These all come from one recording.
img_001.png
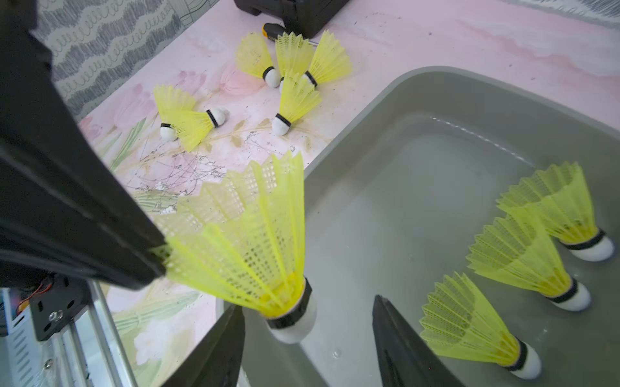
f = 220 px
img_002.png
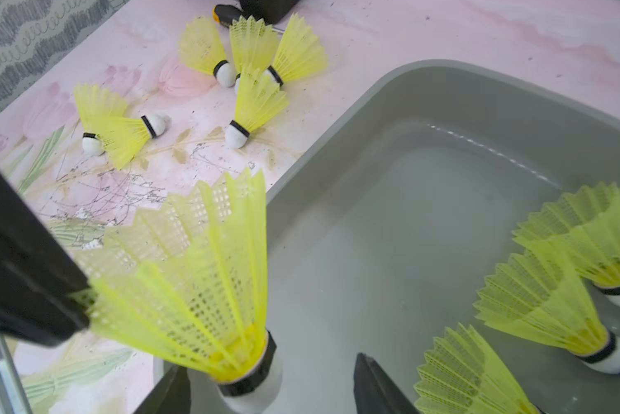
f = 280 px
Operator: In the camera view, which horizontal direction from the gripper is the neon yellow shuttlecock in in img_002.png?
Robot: right
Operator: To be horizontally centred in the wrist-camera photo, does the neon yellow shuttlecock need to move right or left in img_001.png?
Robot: left
